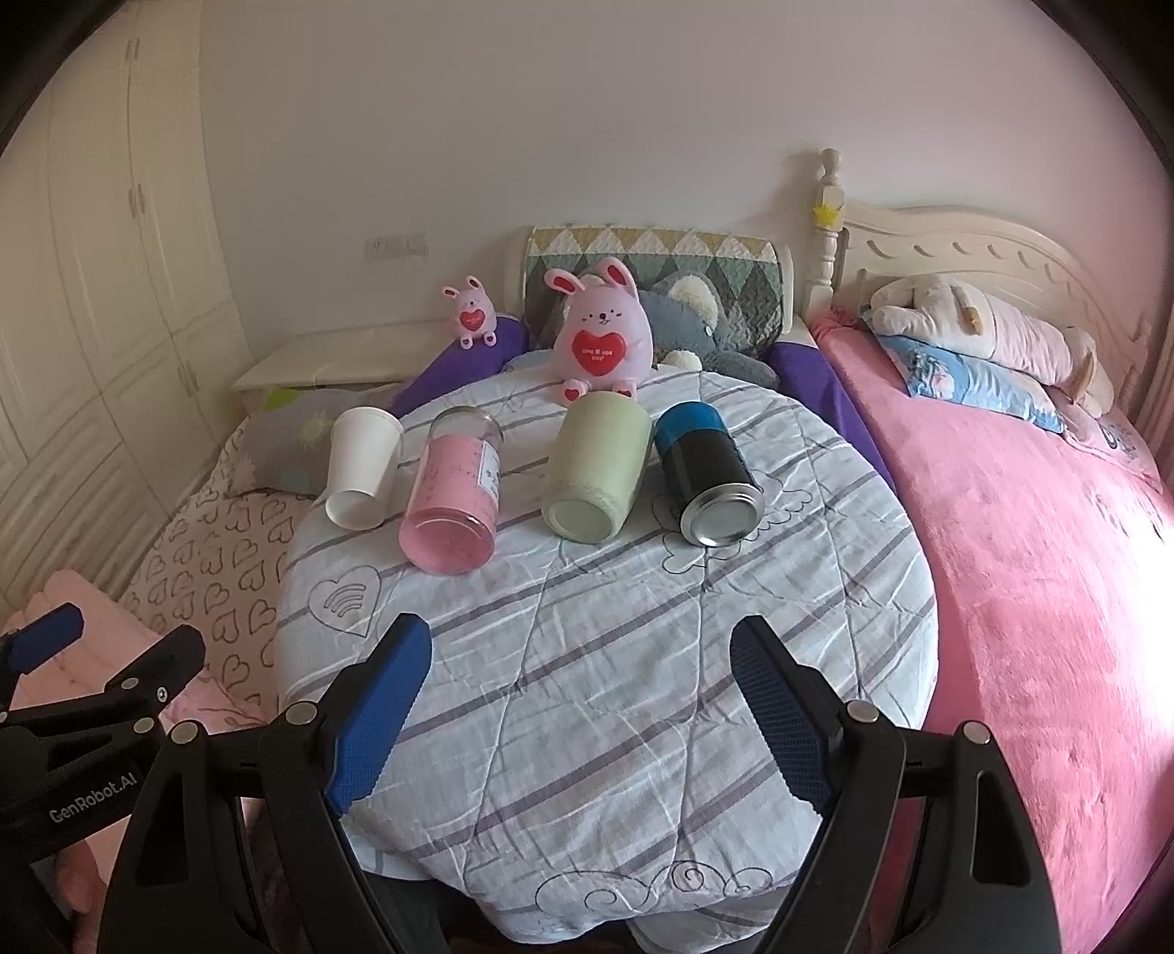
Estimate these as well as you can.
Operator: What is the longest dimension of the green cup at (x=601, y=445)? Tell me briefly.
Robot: About 124 millimeters.
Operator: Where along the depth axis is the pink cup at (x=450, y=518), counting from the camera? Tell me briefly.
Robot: It's roughly 291 millimeters from the lens.
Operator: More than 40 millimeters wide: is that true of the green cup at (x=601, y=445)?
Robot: yes
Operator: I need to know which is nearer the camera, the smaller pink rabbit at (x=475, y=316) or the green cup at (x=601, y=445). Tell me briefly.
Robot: The green cup is the nearer one.
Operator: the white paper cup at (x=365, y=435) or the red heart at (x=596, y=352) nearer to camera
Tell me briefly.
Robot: The white paper cup, it seems.
